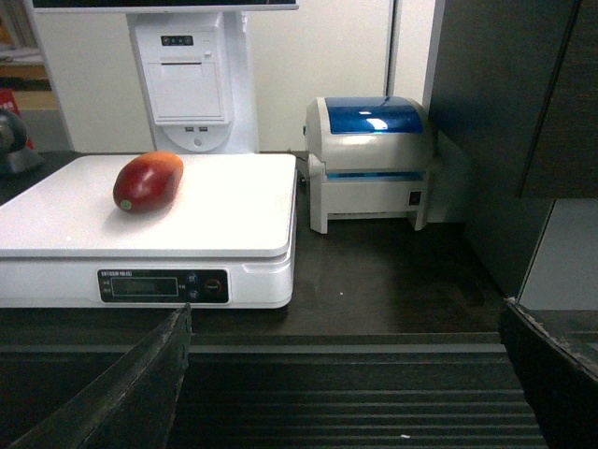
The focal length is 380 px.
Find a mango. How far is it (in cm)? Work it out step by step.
Position in the image: (148, 182)
Endpoints: (115, 182), (180, 182)
Apparent size = 180 - 115 = 65 px
Real size ~ 6.8 cm
Distance from the camera = focal length * real size / apparent size = 380 * 6.8 / 65 = 39.8 cm
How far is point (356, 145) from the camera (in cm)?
49.5
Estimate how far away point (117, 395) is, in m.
0.070
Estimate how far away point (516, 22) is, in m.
0.286
